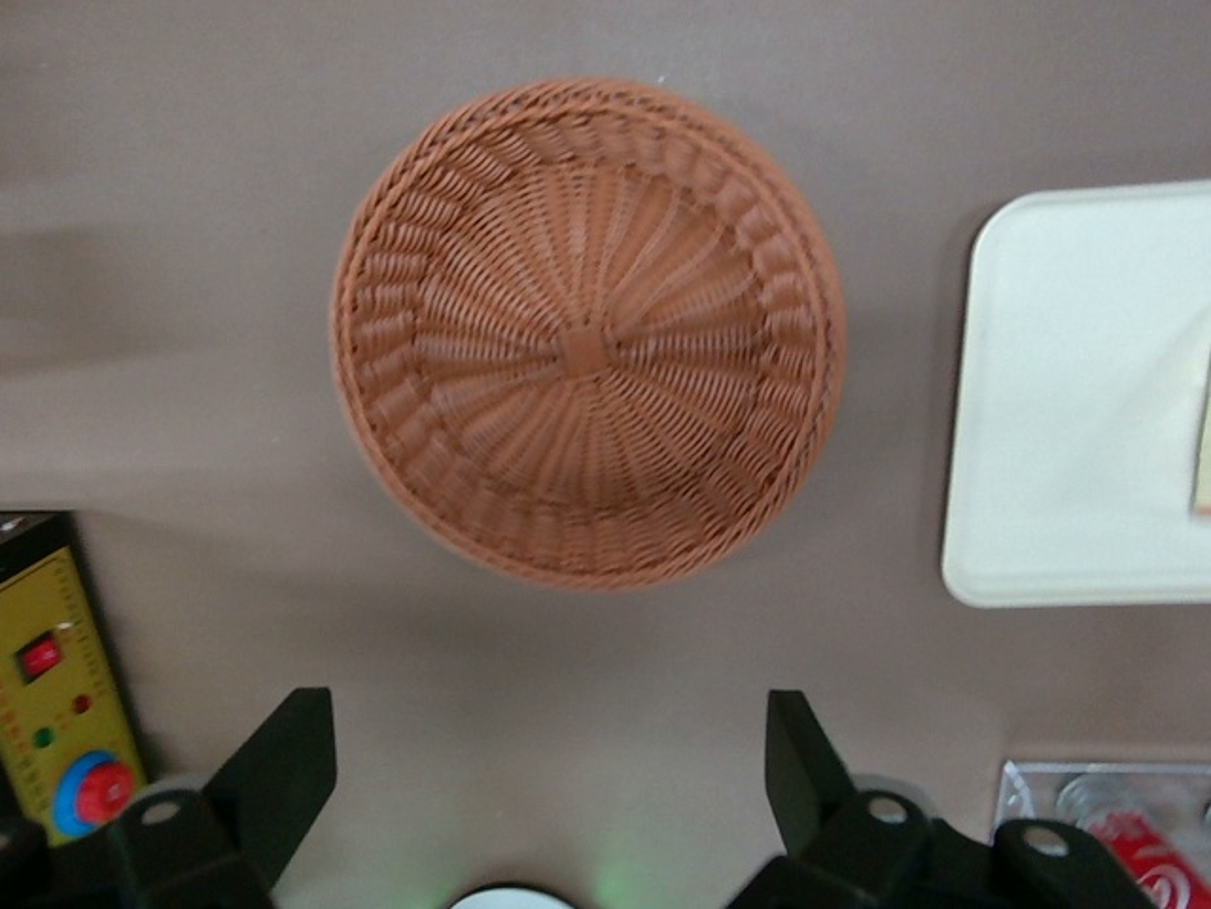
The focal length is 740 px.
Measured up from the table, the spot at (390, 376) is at 0.033 m.
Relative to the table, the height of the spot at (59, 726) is 0.071 m.
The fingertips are 0.329 m off the table.
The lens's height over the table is 0.462 m.
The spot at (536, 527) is 0.028 m above the table.
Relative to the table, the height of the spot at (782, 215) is 0.059 m.
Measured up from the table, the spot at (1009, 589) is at 0.000 m.
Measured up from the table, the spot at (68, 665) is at 0.048 m.
